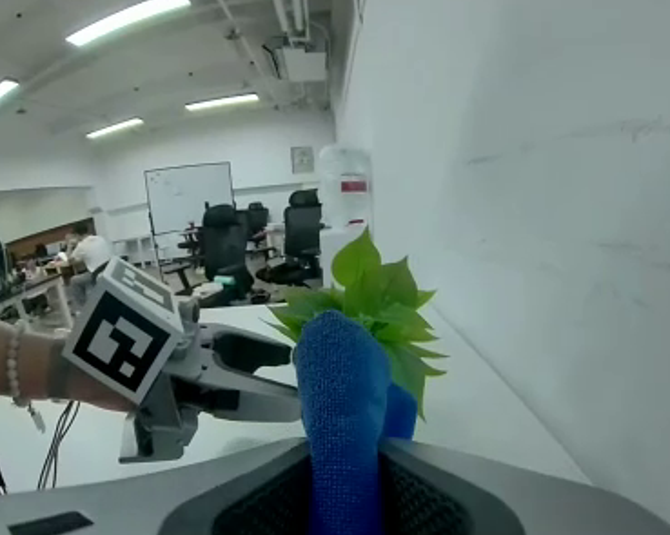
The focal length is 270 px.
Query: Please report the distance between the lens and pixel column 206, row 200.
Result: ~3.850 meters
Query: Between pixel column 596, row 233 and pixel column 106, row 260, how far is it?
Result: ~4.088 meters
Query: What distance separates pixel column 569, row 116 from the camera?
Result: ~0.207 meters
